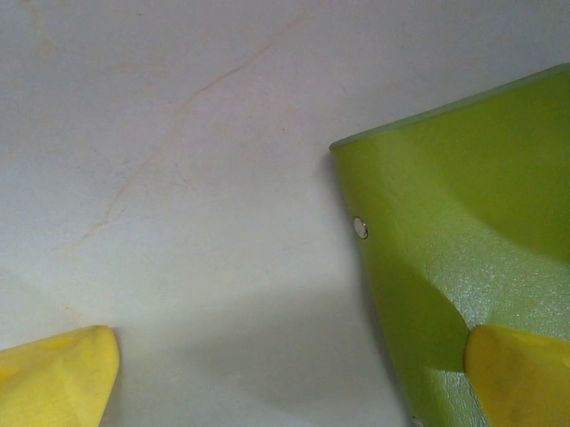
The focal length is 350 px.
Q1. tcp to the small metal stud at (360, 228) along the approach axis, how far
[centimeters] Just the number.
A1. 1.0

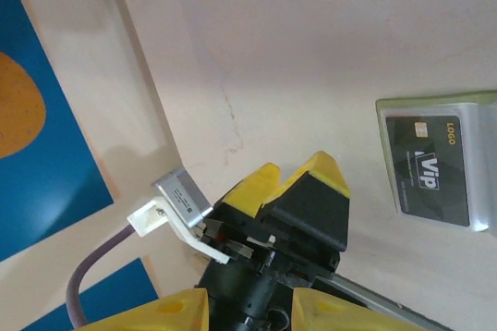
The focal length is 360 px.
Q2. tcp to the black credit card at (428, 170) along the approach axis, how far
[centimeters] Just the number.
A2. 17.3

